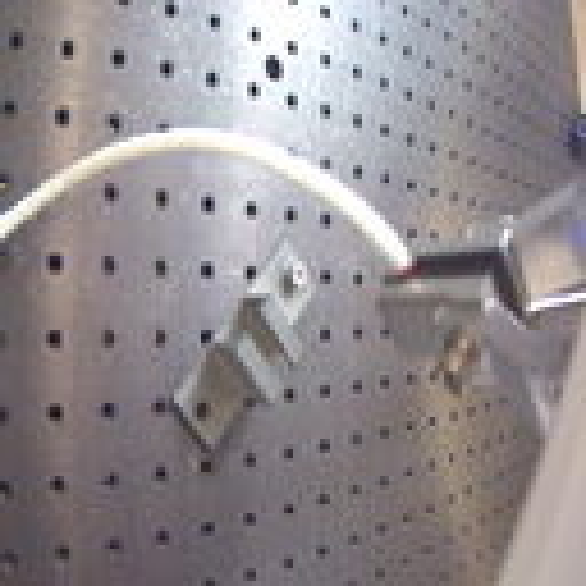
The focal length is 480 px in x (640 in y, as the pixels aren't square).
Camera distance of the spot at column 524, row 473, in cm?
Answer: It's 41.7 centimeters away.
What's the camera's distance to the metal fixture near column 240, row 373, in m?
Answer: 0.226 meters or so.
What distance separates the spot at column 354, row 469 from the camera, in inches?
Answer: That's 11.4 inches.
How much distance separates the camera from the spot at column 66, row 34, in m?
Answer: I'd estimate 0.191 meters.
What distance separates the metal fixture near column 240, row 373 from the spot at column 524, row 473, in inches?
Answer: ~12.9 inches
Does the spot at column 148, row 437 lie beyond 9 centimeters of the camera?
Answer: yes
